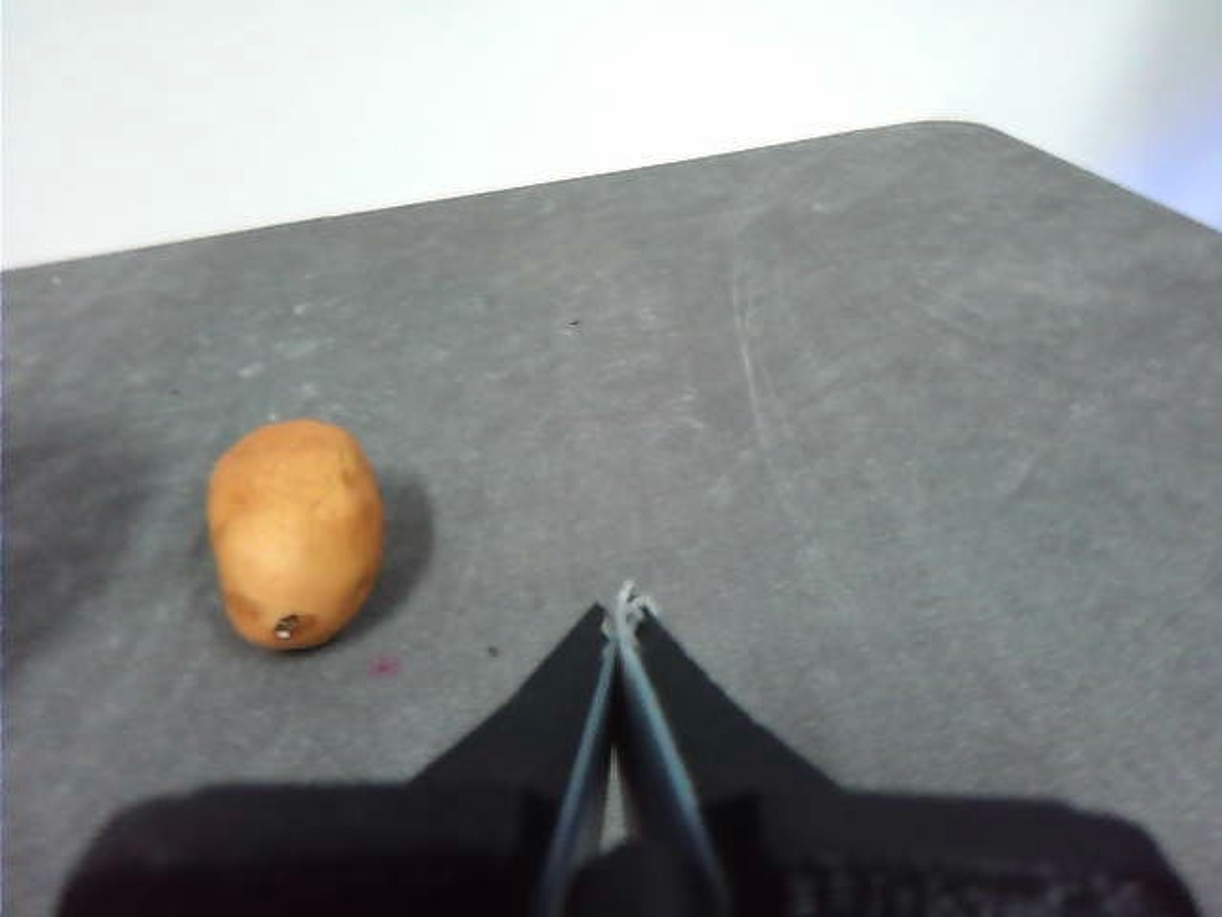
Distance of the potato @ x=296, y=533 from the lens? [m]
Depth: 0.282 m.
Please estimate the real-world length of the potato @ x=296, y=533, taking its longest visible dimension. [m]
It's 0.084 m long.
